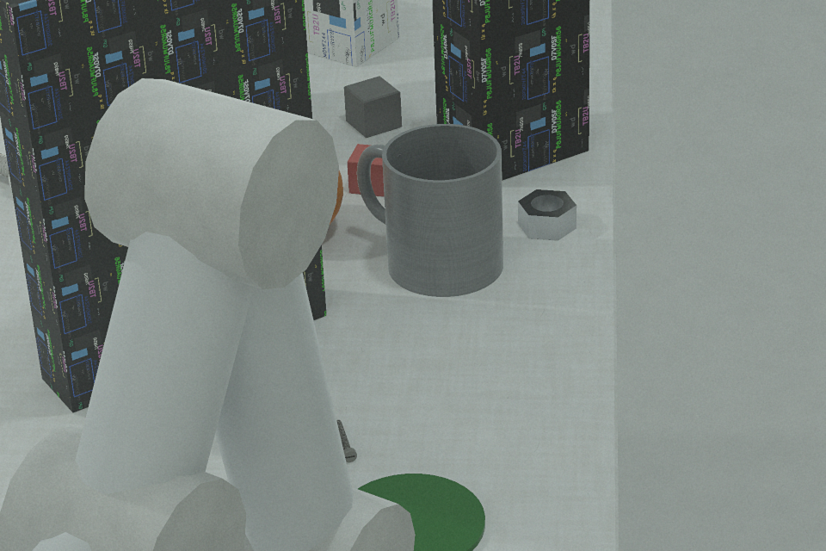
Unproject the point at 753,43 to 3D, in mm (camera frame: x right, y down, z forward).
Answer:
(607, -413, 3838)

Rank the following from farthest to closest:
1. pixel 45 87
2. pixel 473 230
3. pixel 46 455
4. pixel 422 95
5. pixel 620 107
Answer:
pixel 620 107, pixel 422 95, pixel 473 230, pixel 45 87, pixel 46 455

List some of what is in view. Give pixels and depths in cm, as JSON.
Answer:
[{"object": "cube", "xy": [372, 107], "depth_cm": 173.4}, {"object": "bolt", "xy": [348, 448], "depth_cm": 138.0}]

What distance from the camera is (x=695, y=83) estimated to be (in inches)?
146.33

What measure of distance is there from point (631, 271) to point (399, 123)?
1.507 meters

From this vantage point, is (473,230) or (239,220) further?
(473,230)

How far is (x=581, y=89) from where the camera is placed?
1.679 m

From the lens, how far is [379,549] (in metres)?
1.073

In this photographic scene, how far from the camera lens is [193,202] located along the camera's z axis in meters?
0.895

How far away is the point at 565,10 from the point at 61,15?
470mm

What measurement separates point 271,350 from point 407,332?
54.4 cm

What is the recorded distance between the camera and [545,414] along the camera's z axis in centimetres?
141.9

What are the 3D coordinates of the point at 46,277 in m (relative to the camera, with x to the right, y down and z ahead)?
(-0.237, 0.001, 1.392)

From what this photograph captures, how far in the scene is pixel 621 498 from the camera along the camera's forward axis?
9.076 feet

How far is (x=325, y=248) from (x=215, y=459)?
26.2cm

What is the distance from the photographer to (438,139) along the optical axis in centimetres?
156.7

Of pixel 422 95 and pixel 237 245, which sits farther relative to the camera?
pixel 422 95

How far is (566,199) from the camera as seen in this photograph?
1.612m
